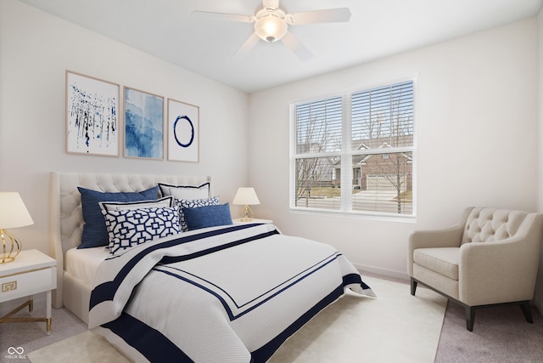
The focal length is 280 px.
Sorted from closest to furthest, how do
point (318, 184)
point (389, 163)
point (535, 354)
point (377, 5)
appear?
point (535, 354)
point (377, 5)
point (389, 163)
point (318, 184)

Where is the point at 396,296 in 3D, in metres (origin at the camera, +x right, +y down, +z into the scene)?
(1.23, 1.13, 2.72)

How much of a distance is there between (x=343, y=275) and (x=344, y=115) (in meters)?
2.26

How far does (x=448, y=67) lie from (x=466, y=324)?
252cm

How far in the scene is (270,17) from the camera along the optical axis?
2.22 meters

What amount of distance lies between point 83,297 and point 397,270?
3204mm

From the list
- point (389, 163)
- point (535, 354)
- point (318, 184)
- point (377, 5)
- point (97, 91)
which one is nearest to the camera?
point (535, 354)

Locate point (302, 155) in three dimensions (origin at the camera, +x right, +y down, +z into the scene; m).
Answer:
(0.48, -0.40, 4.25)

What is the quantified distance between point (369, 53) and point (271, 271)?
9.27ft

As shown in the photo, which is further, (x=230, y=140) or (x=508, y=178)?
(x=230, y=140)

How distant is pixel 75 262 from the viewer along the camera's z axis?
2338mm

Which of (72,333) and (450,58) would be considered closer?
(72,333)

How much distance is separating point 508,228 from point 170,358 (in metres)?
2.71

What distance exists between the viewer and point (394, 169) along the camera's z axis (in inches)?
137

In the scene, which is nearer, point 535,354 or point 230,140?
point 535,354

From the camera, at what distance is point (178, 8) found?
2.44 metres

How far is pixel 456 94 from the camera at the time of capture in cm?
296

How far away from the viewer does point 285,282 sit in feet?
5.96

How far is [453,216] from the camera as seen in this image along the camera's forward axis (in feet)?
9.89

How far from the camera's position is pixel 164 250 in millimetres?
1866

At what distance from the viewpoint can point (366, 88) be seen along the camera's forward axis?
3625mm

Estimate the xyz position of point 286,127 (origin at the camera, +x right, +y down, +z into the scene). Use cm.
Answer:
(23, -84, 434)

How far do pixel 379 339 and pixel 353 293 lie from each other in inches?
31.9
